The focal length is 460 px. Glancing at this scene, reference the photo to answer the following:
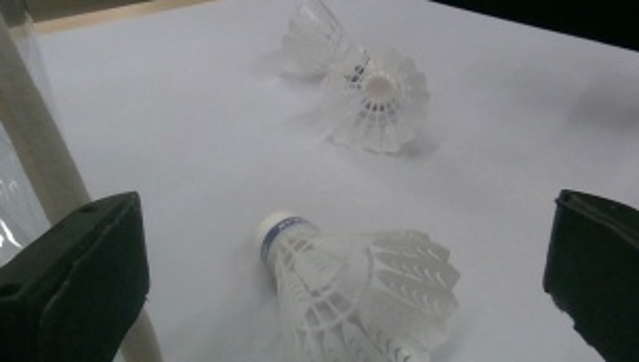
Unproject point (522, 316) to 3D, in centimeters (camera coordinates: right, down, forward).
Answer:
(8.2, 5.5, 18.9)

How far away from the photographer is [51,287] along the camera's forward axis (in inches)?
2.36

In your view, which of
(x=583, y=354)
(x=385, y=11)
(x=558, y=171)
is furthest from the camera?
(x=385, y=11)

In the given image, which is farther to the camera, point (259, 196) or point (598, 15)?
point (598, 15)

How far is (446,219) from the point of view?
9.24 inches

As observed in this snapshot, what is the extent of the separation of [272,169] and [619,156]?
0.737 feet

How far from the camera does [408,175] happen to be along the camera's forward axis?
0.263m

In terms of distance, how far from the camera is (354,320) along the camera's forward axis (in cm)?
17.7

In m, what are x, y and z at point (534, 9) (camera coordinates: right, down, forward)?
(0.347, -0.277, 0.750)

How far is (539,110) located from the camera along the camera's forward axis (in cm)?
34.6

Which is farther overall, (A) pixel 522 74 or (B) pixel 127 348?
(A) pixel 522 74

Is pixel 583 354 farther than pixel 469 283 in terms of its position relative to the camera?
No

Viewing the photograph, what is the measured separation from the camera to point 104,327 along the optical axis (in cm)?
7.3

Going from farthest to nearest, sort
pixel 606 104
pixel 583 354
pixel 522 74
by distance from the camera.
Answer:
pixel 522 74, pixel 606 104, pixel 583 354

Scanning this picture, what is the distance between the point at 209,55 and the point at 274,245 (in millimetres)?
250

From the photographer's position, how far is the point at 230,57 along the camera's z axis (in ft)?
1.249

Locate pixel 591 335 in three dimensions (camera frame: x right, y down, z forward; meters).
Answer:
(0.049, 0.028, 0.083)

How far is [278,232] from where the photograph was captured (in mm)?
183

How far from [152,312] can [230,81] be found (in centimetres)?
21.5

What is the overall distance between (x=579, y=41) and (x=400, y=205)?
1.215ft

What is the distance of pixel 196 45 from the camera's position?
397mm

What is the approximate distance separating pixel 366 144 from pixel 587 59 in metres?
0.288

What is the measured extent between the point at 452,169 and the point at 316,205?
91 mm
